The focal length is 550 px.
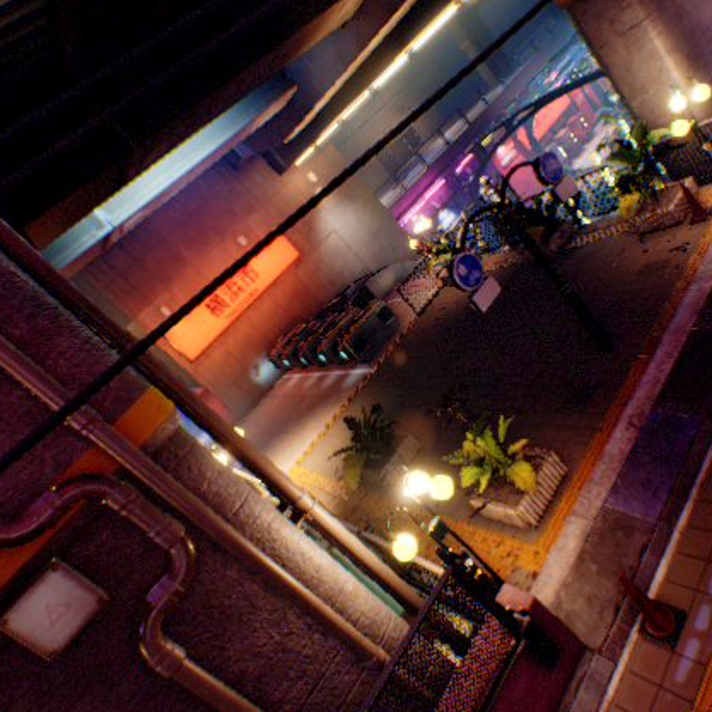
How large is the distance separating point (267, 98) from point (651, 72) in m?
10.7

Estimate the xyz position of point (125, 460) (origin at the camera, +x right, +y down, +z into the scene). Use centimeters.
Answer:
(-206, 92, 516)

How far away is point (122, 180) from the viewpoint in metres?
10.6

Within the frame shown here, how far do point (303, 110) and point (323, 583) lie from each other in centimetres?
1541

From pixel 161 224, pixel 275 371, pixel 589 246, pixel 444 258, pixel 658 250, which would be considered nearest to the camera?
pixel 658 250

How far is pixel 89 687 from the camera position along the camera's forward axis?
17.3 feet

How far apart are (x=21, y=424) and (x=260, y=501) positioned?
238 cm

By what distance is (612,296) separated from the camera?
1018cm

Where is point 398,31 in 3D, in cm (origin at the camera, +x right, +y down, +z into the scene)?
(120, -900, 1454)

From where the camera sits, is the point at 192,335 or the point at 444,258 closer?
the point at 444,258

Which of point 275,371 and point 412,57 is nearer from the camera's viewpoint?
point 275,371

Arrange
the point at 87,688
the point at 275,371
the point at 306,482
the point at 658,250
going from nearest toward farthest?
the point at 87,688 < the point at 658,250 < the point at 306,482 < the point at 275,371

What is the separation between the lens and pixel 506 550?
7.55 metres

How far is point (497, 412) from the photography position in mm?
10156

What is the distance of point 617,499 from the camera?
267 inches

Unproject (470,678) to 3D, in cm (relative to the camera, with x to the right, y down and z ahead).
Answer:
(115, 318, 556)

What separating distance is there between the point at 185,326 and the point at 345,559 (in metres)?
11.6

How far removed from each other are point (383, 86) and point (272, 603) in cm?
5995

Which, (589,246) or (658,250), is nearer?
(658,250)

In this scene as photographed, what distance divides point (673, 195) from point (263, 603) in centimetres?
1036

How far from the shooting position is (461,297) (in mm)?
15768

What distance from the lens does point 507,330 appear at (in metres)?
12.2

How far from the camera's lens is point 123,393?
546 cm
